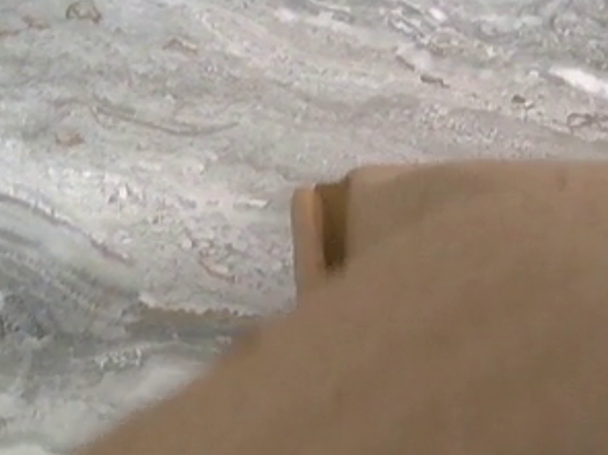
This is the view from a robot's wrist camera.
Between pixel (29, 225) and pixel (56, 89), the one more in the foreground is pixel (29, 225).
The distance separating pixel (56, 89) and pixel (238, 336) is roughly 13cm.
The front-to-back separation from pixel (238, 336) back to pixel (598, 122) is 7cm.
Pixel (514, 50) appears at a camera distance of 33cm.
